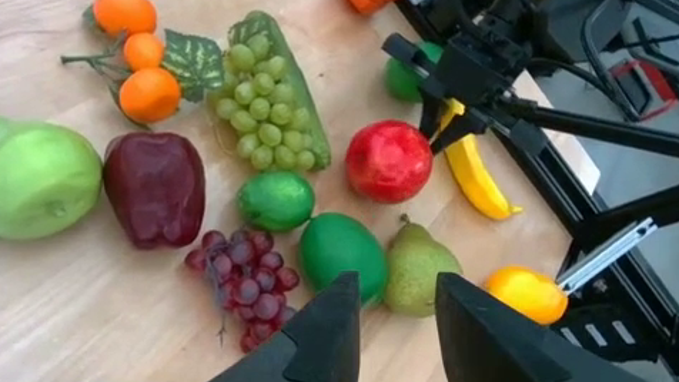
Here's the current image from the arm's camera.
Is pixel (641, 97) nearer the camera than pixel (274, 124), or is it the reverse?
It's pixel (274, 124).
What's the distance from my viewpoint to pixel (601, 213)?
It's 62.3 cm away.
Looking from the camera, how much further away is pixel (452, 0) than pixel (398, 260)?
Pixel (452, 0) is 18.7 cm farther back.
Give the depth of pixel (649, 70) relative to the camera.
Around 292.4 cm.
